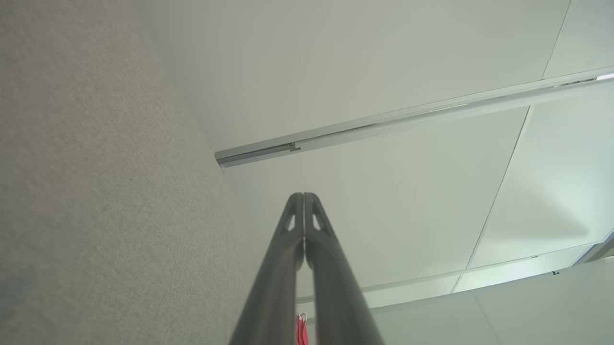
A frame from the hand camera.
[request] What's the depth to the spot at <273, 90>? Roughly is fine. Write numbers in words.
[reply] Sixty-three centimetres
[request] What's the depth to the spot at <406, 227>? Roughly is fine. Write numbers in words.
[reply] One hundred three centimetres
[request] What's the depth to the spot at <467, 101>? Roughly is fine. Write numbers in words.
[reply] Sixty-nine centimetres
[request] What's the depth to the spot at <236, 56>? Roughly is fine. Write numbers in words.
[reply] Fifty-seven centimetres
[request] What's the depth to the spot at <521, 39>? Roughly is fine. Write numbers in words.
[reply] Fifty-eight centimetres
